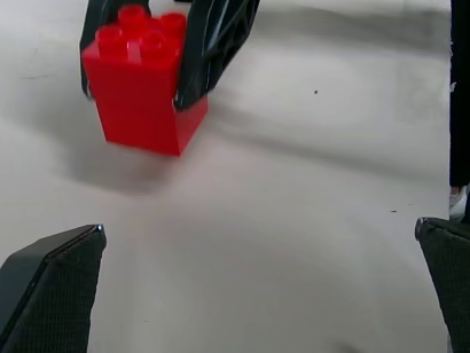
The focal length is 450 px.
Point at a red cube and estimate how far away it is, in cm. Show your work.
Location: (132, 61)
Edge pixels: (125, 7), (163, 154)
Size in the image = √((163 - 125)² + (154 - 7)²) = 152 px
Actual size ≈ 5.2 cm
Distance = focal length · actual size / size in the image = 450 · 5.2 / 152 = 15.4 cm
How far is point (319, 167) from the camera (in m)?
0.186
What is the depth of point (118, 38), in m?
0.143
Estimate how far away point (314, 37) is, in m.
0.279
